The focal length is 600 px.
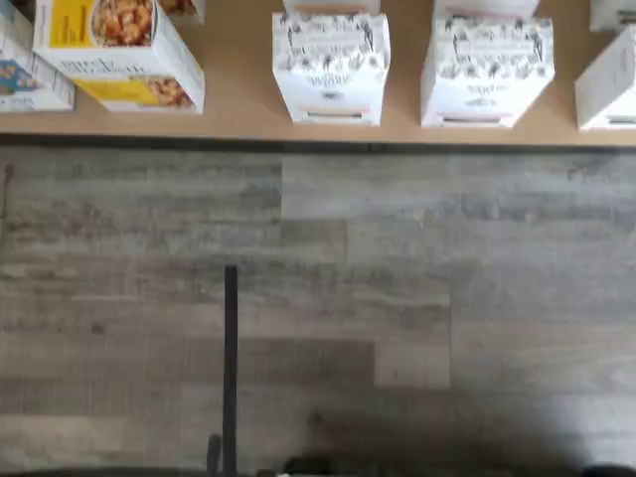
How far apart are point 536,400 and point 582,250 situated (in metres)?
0.219

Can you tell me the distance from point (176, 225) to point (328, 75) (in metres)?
0.364

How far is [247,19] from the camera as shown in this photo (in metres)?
0.835

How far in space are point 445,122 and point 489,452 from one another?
44.8cm

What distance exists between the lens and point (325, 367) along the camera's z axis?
0.851m

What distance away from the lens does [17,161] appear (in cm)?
91.6

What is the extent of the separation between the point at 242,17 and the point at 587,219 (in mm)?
559

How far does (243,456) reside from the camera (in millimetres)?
846

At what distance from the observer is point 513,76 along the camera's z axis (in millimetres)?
622

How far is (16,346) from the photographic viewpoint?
0.886 m

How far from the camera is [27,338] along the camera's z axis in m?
0.886

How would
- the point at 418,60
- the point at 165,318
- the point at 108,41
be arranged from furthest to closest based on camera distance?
the point at 165,318 → the point at 418,60 → the point at 108,41

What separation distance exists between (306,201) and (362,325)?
198 millimetres

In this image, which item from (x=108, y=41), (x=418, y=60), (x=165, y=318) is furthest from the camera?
(x=165, y=318)

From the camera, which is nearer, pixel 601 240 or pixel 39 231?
pixel 601 240

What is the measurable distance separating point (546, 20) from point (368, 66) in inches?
7.43

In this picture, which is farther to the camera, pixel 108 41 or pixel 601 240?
pixel 601 240

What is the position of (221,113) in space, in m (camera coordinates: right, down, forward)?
(-0.145, -0.186, 0.824)

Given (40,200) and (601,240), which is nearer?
(601,240)

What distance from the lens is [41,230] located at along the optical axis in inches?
35.52

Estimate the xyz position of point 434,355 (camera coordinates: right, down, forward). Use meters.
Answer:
(0.152, 0.148, 0.841)

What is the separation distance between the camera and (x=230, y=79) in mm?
828

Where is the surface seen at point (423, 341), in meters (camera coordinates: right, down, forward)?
(0.137, 0.129, 0.845)
